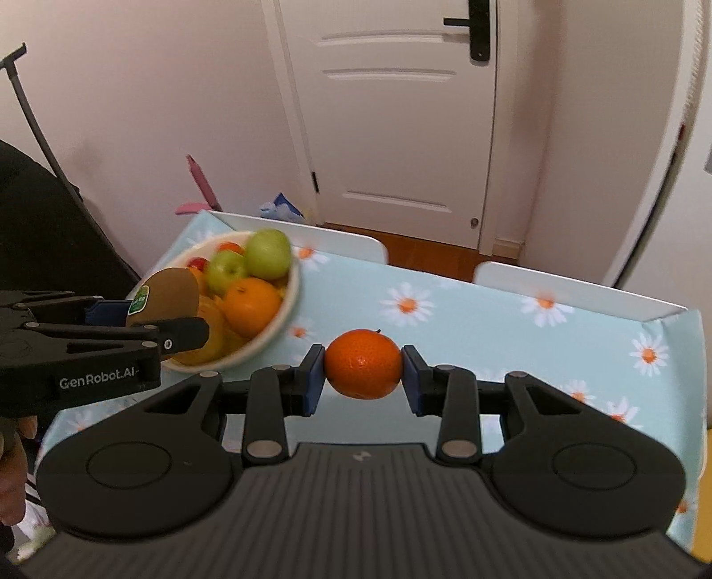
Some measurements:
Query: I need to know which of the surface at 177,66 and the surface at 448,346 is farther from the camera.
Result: The surface at 177,66.
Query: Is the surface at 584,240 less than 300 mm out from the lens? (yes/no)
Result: No.
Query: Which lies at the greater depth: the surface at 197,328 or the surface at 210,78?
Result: The surface at 210,78.
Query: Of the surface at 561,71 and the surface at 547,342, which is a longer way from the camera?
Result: The surface at 561,71.
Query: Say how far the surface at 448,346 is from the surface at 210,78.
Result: Approx. 1050 mm.
